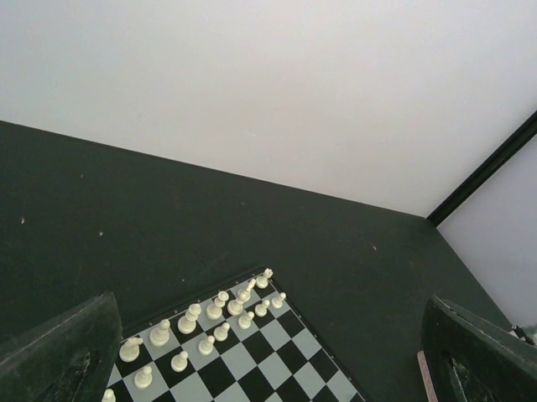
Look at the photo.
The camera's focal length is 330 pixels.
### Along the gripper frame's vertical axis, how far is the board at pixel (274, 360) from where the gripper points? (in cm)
26 down

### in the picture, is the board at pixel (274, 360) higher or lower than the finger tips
lower

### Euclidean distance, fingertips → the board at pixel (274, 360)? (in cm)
32

